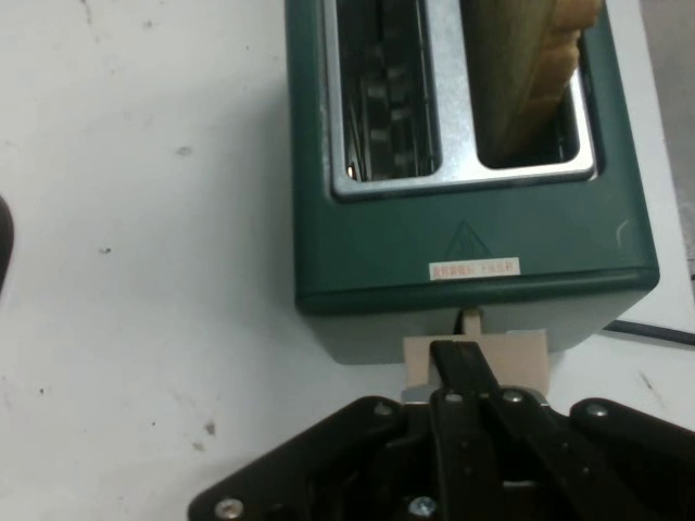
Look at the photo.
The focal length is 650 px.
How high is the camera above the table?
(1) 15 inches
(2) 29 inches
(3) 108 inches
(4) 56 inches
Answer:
1
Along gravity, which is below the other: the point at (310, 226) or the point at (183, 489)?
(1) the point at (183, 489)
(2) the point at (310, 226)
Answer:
1
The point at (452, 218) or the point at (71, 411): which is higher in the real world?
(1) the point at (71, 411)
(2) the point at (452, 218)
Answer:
2
